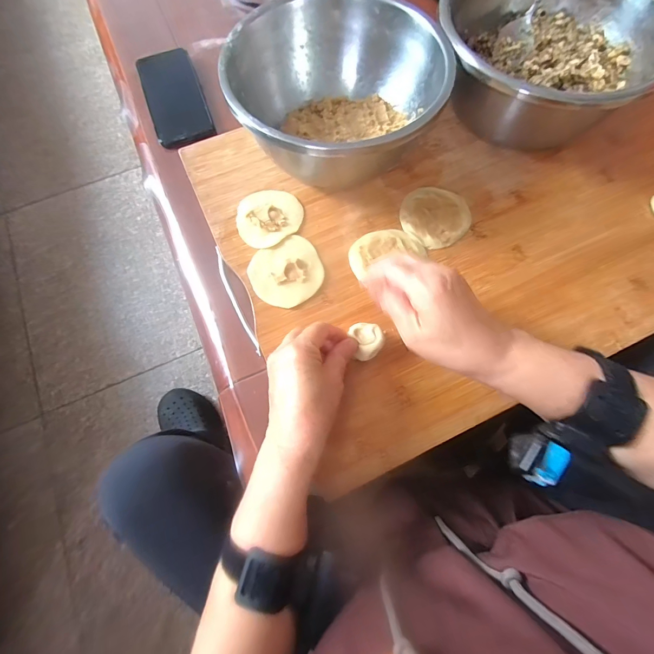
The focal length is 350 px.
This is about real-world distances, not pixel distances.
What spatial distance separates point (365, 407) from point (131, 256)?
2.758ft

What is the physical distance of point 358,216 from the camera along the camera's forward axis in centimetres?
41.0

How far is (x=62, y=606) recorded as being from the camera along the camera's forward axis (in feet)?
2.197

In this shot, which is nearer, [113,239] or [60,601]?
[60,601]

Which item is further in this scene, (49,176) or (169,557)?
(49,176)

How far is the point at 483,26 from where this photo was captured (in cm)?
48.5

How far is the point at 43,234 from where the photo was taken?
0.943m

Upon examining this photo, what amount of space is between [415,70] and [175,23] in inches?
15.99

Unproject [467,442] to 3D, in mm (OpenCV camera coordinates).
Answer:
(175, 144, 438)

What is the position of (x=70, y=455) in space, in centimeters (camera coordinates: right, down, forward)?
(-55.5, 27.8, 76.1)

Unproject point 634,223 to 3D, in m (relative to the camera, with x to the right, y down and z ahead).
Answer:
(0.352, -0.119, 0.403)

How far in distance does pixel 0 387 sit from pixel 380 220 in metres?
0.953

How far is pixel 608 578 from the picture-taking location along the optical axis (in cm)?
19.8

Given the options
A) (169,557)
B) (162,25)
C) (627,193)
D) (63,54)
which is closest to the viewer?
(169,557)

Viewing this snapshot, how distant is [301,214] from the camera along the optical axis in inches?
16.16

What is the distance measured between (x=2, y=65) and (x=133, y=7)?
1085 millimetres

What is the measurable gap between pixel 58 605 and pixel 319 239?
2.784ft

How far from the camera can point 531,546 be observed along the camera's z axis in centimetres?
23.9

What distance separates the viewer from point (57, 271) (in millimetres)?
904

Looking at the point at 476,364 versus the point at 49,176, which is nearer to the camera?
the point at 476,364

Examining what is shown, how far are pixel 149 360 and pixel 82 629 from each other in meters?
0.512

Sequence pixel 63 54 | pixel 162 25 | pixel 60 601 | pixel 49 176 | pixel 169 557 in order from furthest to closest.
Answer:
pixel 63 54 → pixel 49 176 → pixel 60 601 → pixel 162 25 → pixel 169 557

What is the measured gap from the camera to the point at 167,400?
739 mm
